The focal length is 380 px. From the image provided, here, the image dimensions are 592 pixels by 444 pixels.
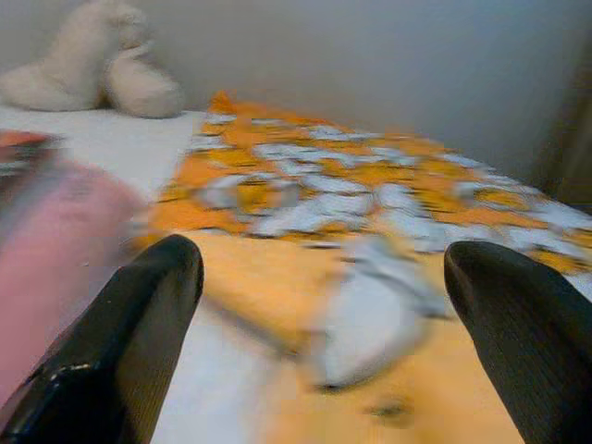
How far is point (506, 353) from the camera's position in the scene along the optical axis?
0.255 ft

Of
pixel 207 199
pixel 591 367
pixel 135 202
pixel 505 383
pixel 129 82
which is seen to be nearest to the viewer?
pixel 591 367

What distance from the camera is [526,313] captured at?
71 millimetres

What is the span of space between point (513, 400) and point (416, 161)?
2.898 ft

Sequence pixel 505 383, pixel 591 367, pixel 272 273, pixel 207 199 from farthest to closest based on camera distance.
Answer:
pixel 207 199, pixel 272 273, pixel 505 383, pixel 591 367

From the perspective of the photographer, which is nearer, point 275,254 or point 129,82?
point 275,254

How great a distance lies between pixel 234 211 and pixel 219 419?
1.034ft

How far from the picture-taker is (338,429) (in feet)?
0.742

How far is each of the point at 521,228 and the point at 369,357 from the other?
520 millimetres

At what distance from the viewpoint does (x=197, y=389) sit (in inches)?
10.41

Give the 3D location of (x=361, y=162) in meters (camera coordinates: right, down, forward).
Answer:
(0.149, -0.128, 0.850)

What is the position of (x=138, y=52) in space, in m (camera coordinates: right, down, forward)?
(-0.420, -0.445, 0.996)

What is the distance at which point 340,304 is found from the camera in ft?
0.933

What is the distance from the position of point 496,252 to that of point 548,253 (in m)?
0.576

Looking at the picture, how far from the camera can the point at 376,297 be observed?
0.290m

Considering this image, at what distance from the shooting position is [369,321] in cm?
27.3

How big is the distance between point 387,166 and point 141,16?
2.464 feet

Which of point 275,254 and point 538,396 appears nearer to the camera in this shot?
point 538,396

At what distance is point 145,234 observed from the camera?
0.427 metres

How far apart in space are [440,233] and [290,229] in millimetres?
231

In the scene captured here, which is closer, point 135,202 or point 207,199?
point 135,202

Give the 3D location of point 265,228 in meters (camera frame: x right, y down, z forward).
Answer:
(-0.040, 0.014, 0.488)

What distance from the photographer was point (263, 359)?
28.3cm
